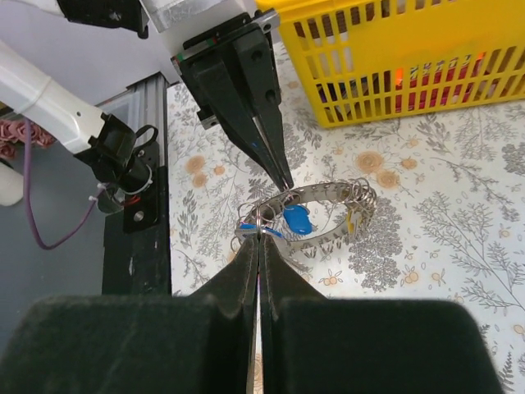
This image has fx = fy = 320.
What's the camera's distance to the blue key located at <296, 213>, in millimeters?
292 millimeters
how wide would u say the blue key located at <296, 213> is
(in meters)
0.020 meters
